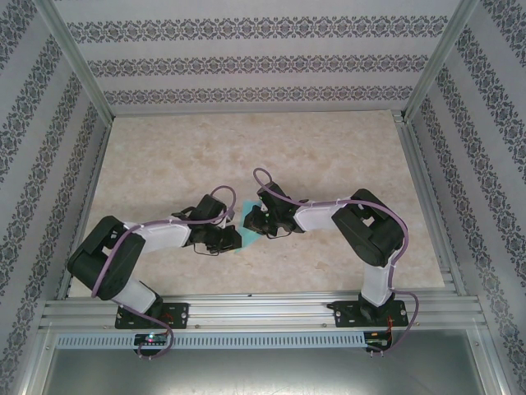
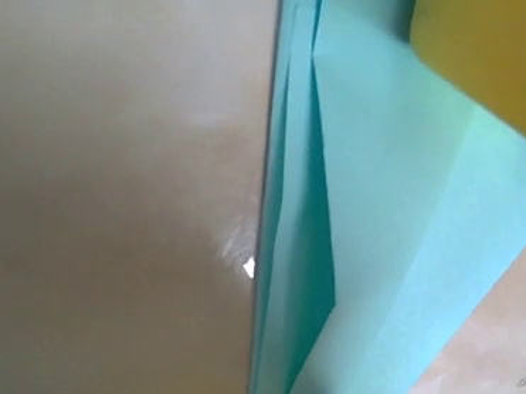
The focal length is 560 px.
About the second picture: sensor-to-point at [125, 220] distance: 0.066 m.
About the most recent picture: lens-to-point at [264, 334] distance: 0.081 m.
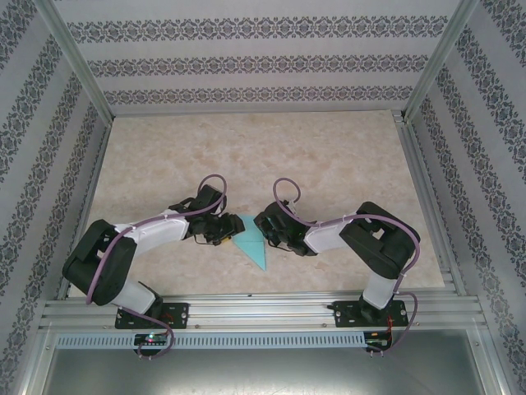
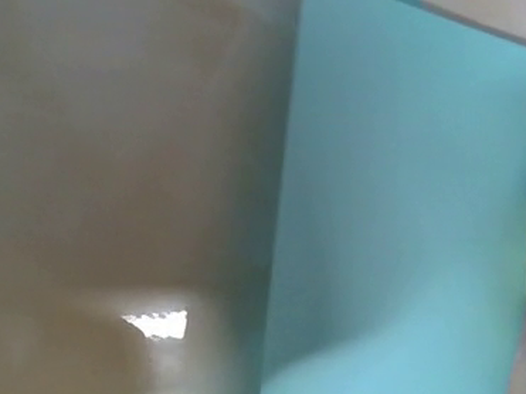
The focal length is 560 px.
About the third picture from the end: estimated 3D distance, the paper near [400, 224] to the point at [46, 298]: 0.053 m.
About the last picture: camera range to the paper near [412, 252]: 0.121 m.
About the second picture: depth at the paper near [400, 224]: 0.089 m.
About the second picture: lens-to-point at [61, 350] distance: 0.066 m.
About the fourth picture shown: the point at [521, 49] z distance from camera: 0.118 m.
